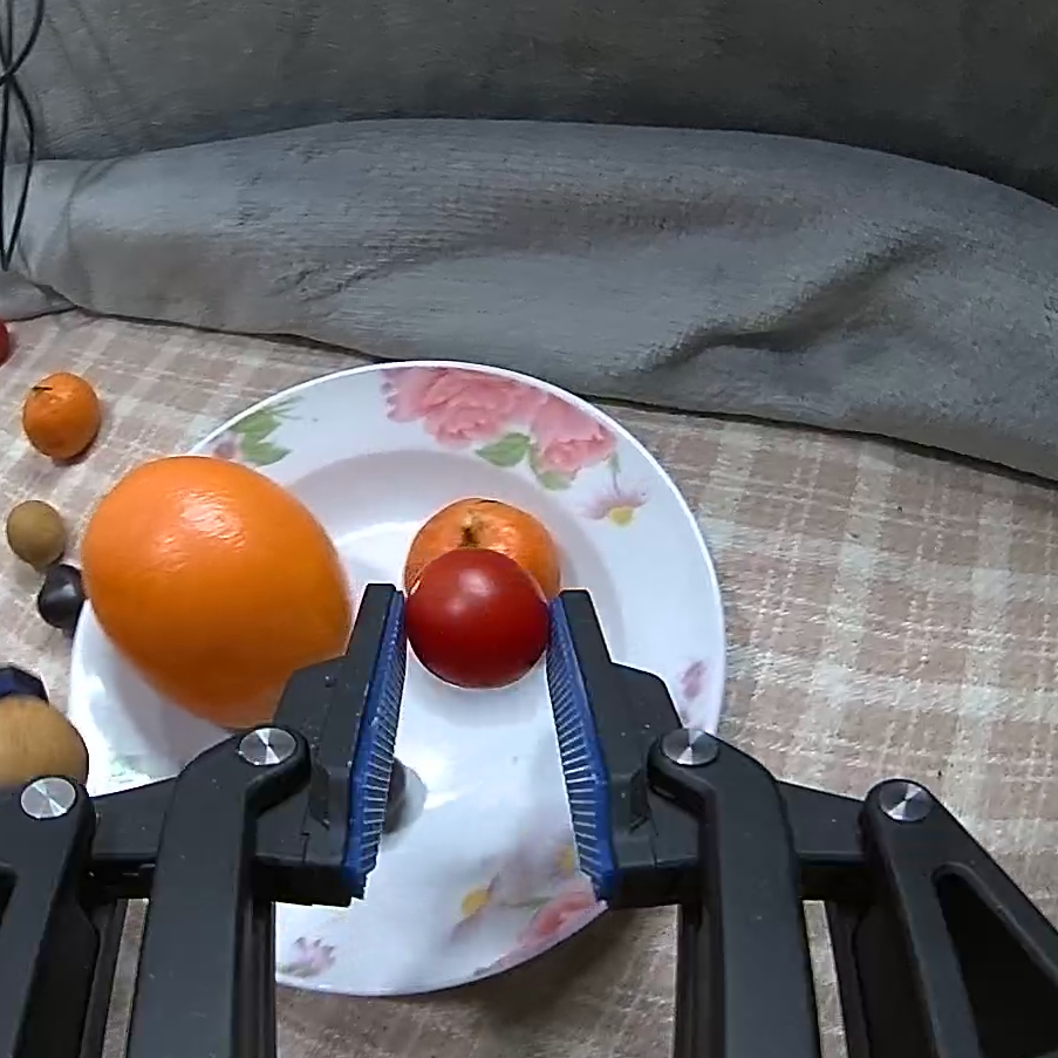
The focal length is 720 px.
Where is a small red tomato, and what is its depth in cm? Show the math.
Pixel: (477, 609)
Edge pixels: (476, 548), (476, 687)
Span in pixels = 687 - 548 = 139 px
Actual span ≈ 2.3 cm
Distance from the camera = focal length · actual span / span in pixels = 720 · 2.3 / 139 = 11.9 cm
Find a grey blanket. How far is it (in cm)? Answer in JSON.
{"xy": [705, 271], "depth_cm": 21.1}
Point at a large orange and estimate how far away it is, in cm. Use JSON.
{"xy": [211, 573], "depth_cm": 15.4}
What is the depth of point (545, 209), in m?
0.228
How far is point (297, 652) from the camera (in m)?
0.162
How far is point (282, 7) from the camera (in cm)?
22.8
